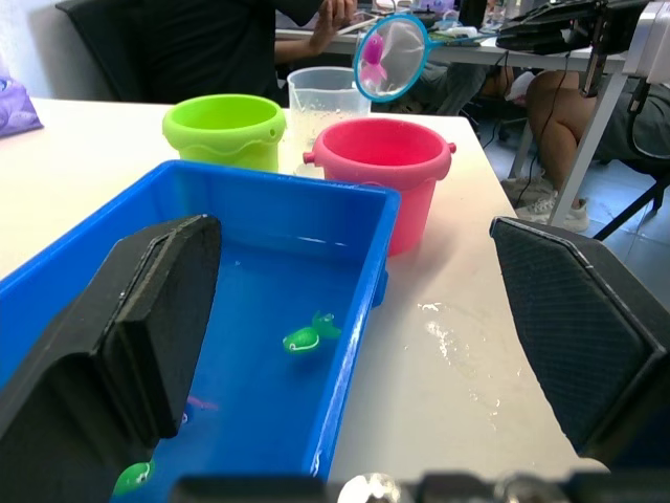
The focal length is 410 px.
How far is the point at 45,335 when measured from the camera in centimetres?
5.5

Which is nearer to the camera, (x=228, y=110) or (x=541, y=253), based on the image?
(x=541, y=253)

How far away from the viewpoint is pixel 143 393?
63 millimetres

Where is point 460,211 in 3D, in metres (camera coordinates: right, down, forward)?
(0.131, -0.040, 0.418)

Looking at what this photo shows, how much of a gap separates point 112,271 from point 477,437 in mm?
218

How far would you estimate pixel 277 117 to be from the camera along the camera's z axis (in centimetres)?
38.0

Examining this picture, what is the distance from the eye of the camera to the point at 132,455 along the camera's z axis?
0.065 m

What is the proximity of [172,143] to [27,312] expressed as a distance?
192mm

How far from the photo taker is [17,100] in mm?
570

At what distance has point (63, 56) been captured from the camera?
810 mm

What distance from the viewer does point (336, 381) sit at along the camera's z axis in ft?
0.545

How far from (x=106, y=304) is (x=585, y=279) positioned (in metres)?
0.075

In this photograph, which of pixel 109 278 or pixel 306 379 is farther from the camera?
pixel 306 379

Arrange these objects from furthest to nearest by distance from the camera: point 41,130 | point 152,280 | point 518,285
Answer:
point 41,130 → point 518,285 → point 152,280

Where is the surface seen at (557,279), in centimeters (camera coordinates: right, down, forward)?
(4.1, 0.5, 7.3)

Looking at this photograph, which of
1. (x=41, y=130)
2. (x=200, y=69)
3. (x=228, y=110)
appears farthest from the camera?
(x=200, y=69)

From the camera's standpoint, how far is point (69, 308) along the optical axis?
59 millimetres

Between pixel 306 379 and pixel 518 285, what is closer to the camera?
pixel 518 285

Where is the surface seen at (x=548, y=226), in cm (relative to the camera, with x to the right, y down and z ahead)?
(4.5, -0.5, 8.5)

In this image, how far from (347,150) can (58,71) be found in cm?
75.0

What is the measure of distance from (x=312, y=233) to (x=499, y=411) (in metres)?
0.178

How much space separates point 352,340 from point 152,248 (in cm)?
12.9

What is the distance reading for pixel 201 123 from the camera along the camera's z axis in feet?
1.376
